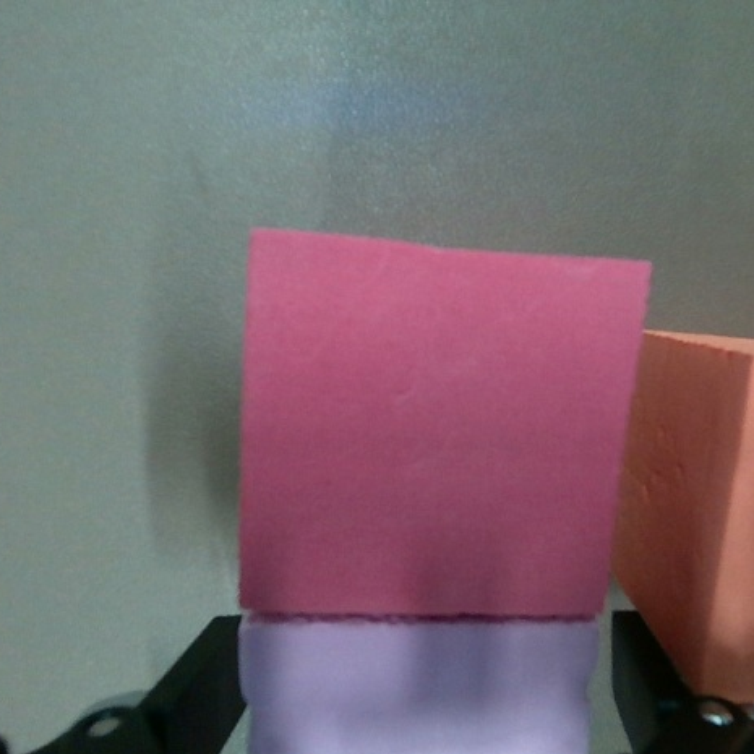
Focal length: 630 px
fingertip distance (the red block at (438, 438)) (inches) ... 3.4
